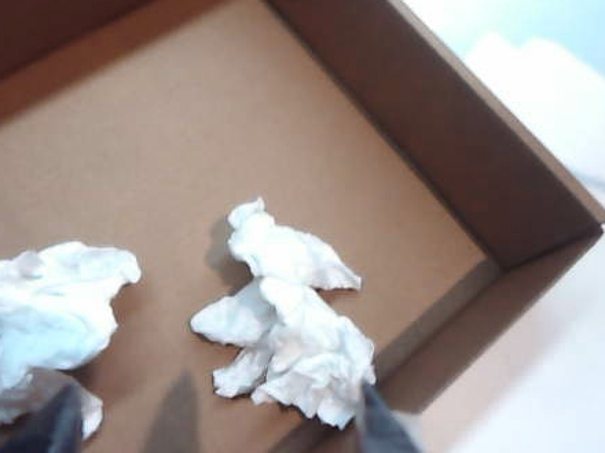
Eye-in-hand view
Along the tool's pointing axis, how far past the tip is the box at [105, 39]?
0.185 m
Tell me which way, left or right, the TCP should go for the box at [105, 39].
Left
